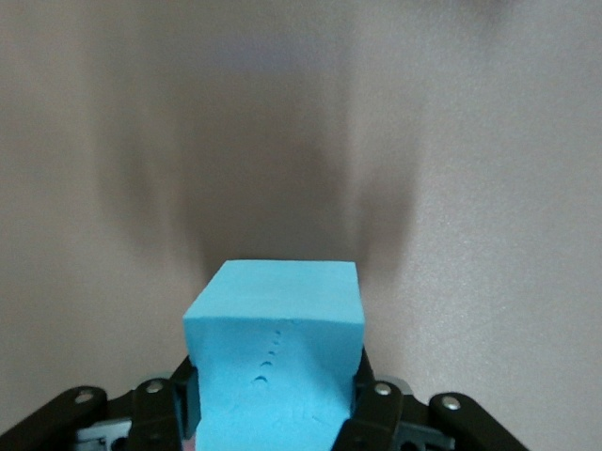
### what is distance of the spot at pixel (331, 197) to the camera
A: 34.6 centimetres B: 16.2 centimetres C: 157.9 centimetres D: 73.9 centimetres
B

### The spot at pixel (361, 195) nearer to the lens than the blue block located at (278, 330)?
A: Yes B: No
B

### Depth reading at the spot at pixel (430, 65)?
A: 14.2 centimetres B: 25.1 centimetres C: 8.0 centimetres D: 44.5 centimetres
A

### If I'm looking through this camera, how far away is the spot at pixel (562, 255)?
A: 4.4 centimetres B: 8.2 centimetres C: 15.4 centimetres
C

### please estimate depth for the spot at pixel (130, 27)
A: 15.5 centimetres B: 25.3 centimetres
A

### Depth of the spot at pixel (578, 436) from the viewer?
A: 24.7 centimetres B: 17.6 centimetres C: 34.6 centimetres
B

